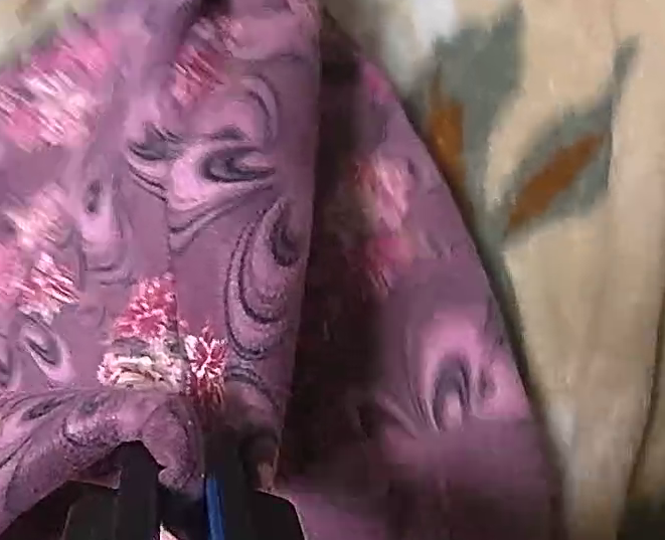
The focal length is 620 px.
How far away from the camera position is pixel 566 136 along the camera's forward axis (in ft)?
0.57

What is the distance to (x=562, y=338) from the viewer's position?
15.1cm

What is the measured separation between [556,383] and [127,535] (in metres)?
0.11

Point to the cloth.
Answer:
(60, 280)

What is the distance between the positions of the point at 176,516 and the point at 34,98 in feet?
0.63

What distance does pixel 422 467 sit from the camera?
14.1 centimetres

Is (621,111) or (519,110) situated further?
(519,110)

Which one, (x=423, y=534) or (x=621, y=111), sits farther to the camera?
(x=621, y=111)

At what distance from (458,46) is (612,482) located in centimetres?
15.0

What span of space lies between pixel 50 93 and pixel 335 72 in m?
0.12

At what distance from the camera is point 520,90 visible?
0.619 feet

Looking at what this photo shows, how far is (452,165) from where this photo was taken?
0.19 meters

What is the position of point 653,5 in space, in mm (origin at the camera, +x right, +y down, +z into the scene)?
(105, -79, 163)

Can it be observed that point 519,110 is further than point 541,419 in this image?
Yes

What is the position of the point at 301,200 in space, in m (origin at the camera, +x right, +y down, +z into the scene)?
(-0.008, -0.018, 0.159)

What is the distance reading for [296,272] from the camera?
152 millimetres

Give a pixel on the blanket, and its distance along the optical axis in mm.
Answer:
(664,159), 151 mm

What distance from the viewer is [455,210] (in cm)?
16.4

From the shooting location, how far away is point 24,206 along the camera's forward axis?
0.22m
